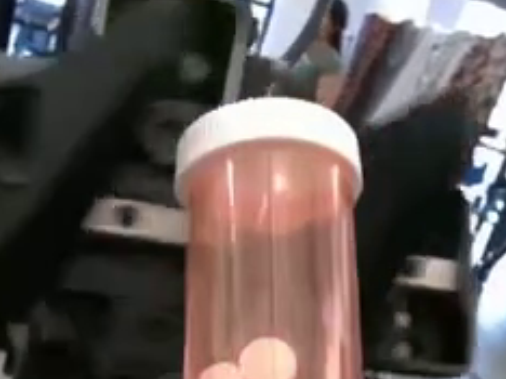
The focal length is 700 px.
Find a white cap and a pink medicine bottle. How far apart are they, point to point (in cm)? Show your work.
White cap: at (273, 115), depth: about 9.9 cm
Pink medicine bottle: at (267, 163), depth: about 9.8 cm
Offset across the image: about 0.7 cm
Depth offset = 9.9 - 9.8 = 0.1 cm
Distance = sqrt(offset across the image^2 + depth offset^2) = sqrt(0.7^2 + 0.1^2) = 0.7 cm
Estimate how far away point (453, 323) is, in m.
0.20
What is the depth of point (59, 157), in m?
0.13
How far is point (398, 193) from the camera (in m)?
0.13
